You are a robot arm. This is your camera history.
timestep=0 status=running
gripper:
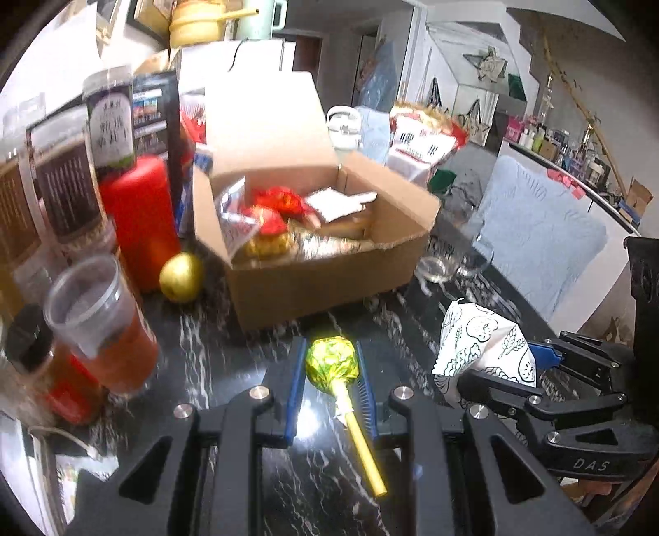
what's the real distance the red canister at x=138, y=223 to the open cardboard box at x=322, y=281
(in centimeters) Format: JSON {"answer_cm": 20.6}
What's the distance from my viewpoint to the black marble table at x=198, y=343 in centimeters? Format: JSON {"answer_cm": 23.0}
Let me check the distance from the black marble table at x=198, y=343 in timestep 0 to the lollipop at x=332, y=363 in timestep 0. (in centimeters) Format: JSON {"answer_cm": 19.0}
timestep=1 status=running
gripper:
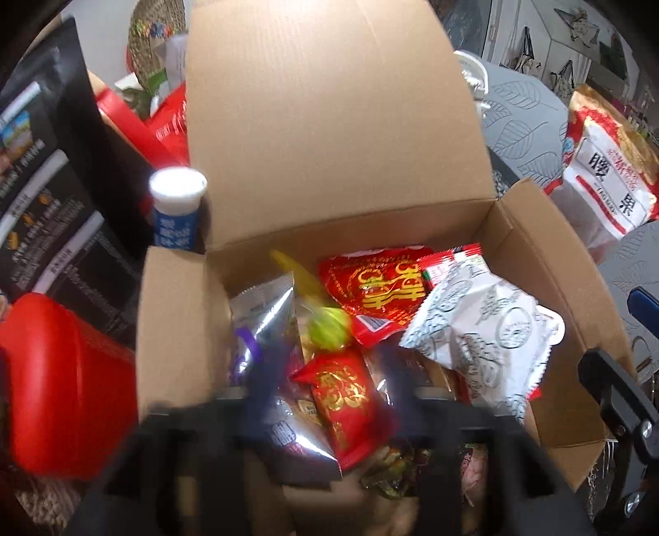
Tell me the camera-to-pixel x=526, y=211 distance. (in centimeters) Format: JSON {"answer_cm": 15.3}
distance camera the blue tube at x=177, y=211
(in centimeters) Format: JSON {"answer_cm": 11.4}
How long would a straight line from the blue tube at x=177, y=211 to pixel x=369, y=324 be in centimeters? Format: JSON {"answer_cm": 13.1}
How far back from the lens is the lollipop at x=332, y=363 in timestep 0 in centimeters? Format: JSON {"answer_cm": 10.1}
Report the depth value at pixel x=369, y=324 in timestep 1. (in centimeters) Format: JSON {"answer_cm": 15.5}
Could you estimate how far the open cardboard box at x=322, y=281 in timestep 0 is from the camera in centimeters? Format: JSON {"answer_cm": 24.3}
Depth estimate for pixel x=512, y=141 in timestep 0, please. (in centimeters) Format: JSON {"answer_cm": 121.3}
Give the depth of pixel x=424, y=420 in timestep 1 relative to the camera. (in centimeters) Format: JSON {"answer_cm": 6.3}
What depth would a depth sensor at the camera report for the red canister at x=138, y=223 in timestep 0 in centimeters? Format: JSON {"answer_cm": 20.6}
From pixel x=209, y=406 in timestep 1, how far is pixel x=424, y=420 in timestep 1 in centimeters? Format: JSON {"answer_cm": 7.1}
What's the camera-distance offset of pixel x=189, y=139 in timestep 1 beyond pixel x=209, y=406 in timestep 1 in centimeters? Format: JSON {"answer_cm": 5.0}
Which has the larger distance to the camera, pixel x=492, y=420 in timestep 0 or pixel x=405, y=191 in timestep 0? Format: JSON {"answer": "pixel x=405, y=191 in timestep 0"}
